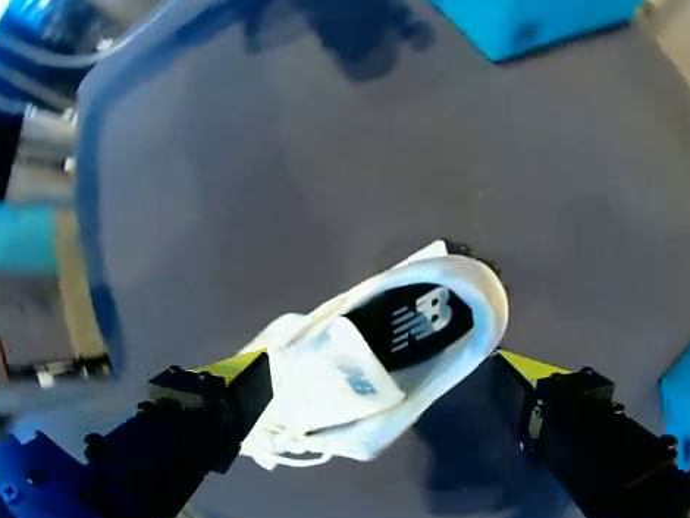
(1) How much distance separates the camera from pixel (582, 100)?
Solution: 22.7 cm.
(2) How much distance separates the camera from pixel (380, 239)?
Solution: 27.2 cm.
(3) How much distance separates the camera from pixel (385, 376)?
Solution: 17.0 cm.
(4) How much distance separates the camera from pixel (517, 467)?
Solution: 22.8 cm.
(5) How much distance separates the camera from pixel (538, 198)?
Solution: 24.0 cm.
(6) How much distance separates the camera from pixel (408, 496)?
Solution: 25.2 cm.
